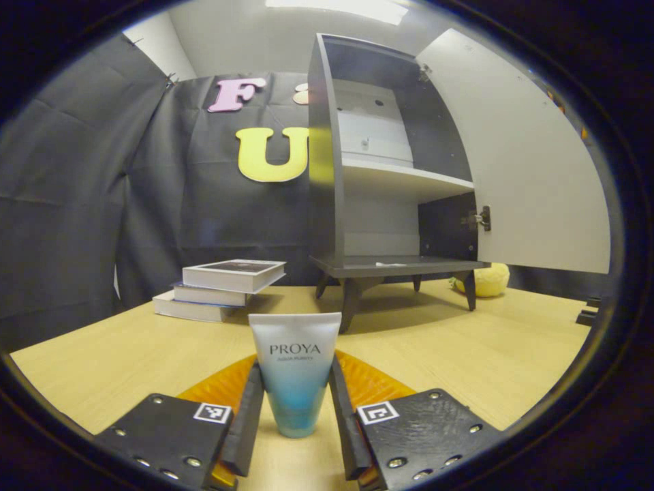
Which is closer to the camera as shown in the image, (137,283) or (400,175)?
(400,175)

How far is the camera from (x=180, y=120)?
74.8 cm

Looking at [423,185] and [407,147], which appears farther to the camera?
[407,147]

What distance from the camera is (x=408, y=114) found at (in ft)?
2.30

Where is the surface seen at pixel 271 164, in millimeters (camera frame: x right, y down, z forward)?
(-228, -396, 855)

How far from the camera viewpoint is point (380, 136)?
28.16 inches

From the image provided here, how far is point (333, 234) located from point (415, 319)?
30.0 centimetres

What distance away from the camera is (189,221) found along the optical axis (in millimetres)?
760

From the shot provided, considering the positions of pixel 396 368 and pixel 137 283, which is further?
pixel 137 283

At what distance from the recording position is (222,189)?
31.36 inches

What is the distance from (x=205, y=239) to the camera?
77.8 centimetres

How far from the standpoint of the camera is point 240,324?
16.38 inches

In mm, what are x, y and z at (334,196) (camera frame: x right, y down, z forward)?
(15, -97, 369)

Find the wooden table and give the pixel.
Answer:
[473, 354]

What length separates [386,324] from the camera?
17.12 inches

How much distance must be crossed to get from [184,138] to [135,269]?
739mm

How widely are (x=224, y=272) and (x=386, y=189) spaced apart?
18.20 inches

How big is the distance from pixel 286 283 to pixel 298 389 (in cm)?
76.9
